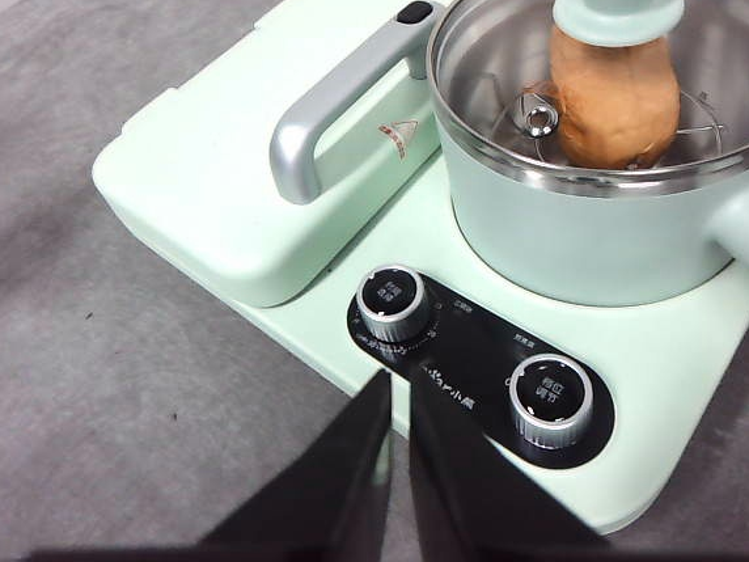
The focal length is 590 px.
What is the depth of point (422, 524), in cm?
10.8
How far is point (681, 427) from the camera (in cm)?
23.9
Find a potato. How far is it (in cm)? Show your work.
Pixel: (616, 91)
Endpoints: (557, 96), (678, 96)
Apparent size = 678 − 557 = 121 px
True size ≈ 5.0 cm
Distance = focal length × true size / apparent size = 590 × 5.0 / 121 = 24.4 cm
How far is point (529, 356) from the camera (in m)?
0.266
